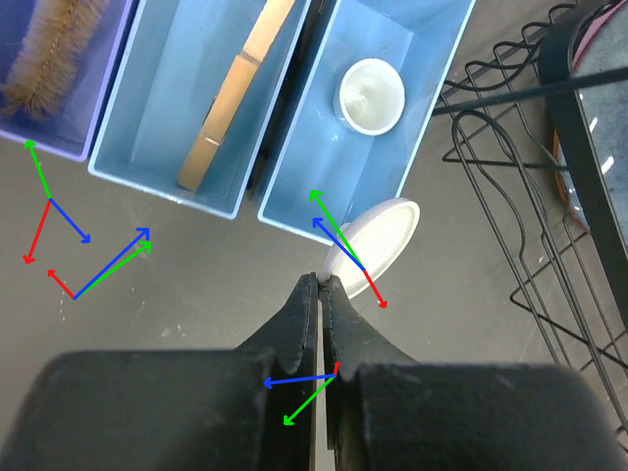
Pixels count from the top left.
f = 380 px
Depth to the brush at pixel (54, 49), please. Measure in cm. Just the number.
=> 20.4
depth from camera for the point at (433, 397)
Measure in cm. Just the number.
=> 3.2
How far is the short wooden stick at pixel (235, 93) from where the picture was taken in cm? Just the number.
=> 21.5
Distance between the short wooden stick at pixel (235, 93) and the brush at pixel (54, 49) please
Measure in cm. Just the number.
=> 9.8
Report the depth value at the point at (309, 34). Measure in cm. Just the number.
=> 25.5
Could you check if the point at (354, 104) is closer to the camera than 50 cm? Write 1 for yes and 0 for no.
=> 1
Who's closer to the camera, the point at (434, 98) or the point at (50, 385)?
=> point at (50, 385)
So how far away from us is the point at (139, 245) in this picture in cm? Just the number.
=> 26.3
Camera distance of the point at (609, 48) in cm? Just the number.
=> 26.6
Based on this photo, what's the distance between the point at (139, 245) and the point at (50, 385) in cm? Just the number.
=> 25.1
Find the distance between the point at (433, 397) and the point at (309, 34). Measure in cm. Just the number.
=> 26.9
